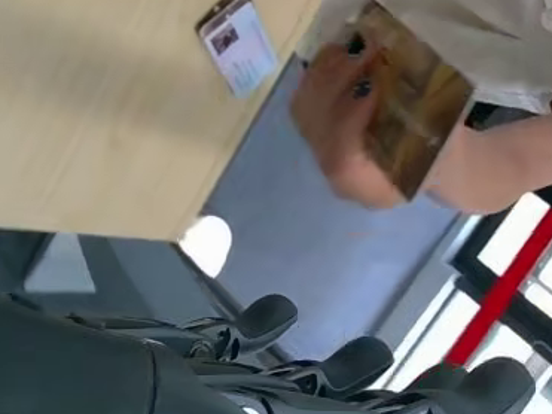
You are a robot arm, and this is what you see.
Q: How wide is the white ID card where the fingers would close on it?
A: The white ID card: about 5.3 centimeters.
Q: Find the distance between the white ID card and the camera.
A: The white ID card sits about 55.0 centimeters away.
